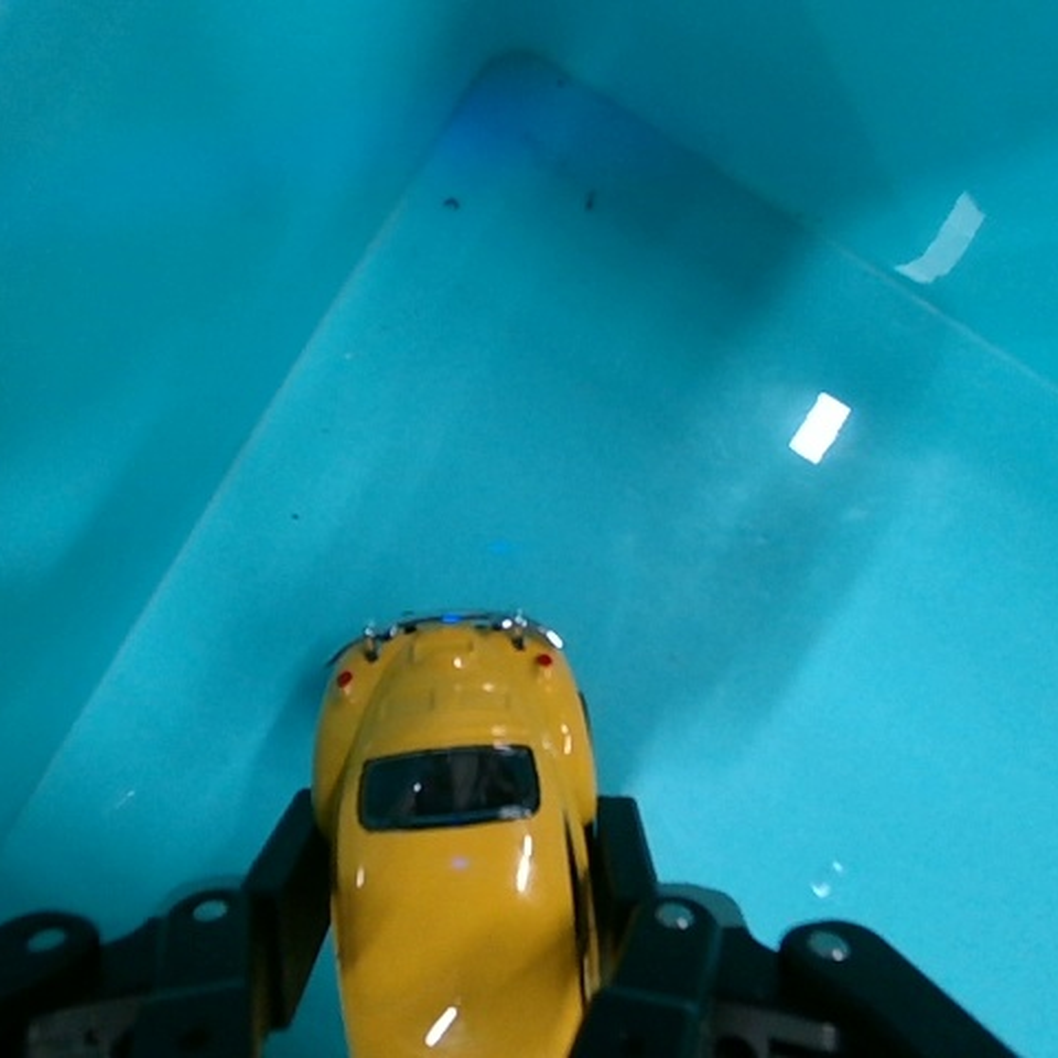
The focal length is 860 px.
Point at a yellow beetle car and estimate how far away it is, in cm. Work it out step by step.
Location: (450, 770)
Edges: (327, 837), (585, 834)
Size in the image = √((585 - 327)² + (837 - 834)²) = 258 px
Physical size ≈ 3.9 cm
Distance = focal length × physical size / size in the image = 860 × 3.9 / 258 = 13.0 cm
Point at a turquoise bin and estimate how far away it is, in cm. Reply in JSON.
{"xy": [254, 329], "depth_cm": 15.0}
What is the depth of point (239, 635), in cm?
17.7
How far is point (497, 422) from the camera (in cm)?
17.6
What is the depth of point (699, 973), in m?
0.103
